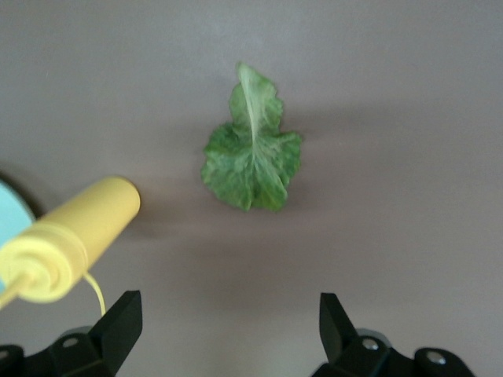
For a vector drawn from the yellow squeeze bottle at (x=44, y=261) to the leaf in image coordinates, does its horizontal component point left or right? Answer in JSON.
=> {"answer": "right"}
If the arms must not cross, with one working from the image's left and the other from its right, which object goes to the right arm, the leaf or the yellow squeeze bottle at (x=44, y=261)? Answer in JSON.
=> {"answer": "the leaf"}
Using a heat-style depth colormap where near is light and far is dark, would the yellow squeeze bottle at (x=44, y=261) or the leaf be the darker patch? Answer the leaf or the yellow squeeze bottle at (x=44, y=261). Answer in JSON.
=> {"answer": "the leaf"}
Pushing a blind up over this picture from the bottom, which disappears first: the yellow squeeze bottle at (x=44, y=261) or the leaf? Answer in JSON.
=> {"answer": "the yellow squeeze bottle"}
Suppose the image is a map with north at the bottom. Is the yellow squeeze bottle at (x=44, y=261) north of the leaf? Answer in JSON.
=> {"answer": "yes"}
